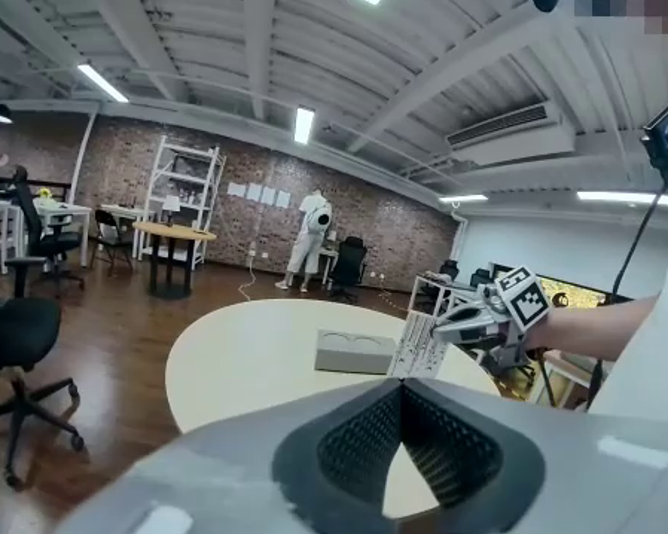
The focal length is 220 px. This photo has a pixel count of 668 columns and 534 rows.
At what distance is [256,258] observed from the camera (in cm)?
427.9

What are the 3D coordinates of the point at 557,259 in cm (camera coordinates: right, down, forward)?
(383.9, -12.2, 269.8)

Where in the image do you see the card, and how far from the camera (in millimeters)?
(417, 344), 362 millimeters

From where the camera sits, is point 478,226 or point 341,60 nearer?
point 341,60

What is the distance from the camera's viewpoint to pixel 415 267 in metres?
5.011

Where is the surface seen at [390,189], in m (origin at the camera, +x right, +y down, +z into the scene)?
(1.163, -1.674, 4.544)

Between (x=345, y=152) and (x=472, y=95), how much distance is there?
2.531 m

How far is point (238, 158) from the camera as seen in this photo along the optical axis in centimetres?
388.6

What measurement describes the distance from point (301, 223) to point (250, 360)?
3937 millimetres

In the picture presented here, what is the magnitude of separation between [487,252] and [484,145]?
2942 millimetres

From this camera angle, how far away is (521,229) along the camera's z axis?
3412mm

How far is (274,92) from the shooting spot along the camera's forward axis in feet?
9.514

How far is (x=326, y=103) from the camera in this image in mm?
2854

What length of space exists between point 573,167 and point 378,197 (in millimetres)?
3540

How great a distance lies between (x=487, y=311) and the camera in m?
0.315

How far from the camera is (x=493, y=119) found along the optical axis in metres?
1.650

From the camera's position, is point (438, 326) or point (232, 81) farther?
point (232, 81)

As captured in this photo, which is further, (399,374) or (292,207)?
(292,207)
